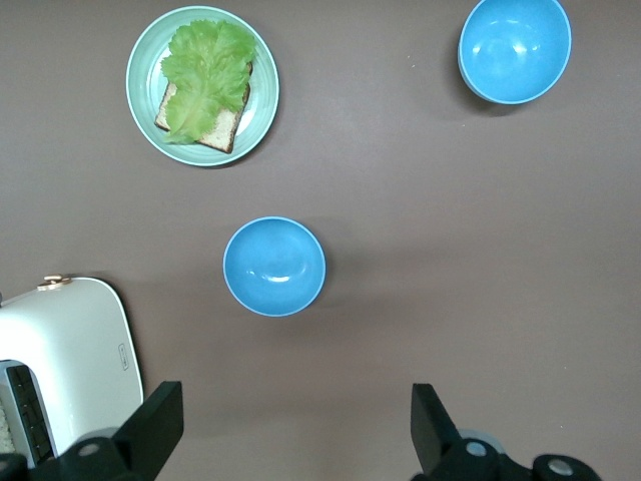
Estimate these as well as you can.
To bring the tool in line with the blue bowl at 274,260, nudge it left.
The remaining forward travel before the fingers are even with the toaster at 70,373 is 26.5 centimeters.
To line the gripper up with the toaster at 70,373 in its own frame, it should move 27.8 centimeters left and 10.8 centimeters down.
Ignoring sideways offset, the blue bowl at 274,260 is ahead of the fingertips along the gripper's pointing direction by 38.8 centimeters.
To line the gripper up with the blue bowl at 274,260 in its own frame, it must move 0.7 centimeters up.
